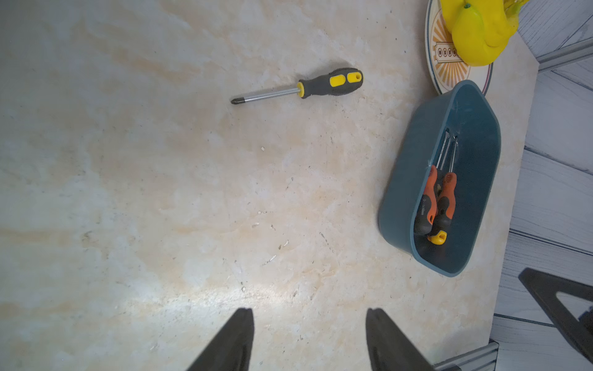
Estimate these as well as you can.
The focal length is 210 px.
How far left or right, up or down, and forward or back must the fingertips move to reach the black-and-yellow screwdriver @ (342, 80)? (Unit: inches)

1.8 inches right; 3.5 inches up; 7.8 inches forward

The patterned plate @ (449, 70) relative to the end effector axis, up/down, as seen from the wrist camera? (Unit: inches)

4.2 inches up

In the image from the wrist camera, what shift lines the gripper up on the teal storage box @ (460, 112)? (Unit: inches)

9.9 inches right; 1.9 inches up

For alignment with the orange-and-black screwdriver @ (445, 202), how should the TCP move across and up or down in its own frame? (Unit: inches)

8.3 inches right; 2.4 inches down

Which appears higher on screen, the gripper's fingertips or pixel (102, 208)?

pixel (102, 208)

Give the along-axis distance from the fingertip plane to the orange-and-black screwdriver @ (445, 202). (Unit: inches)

8.2 inches

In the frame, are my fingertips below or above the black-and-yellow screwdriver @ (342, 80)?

below

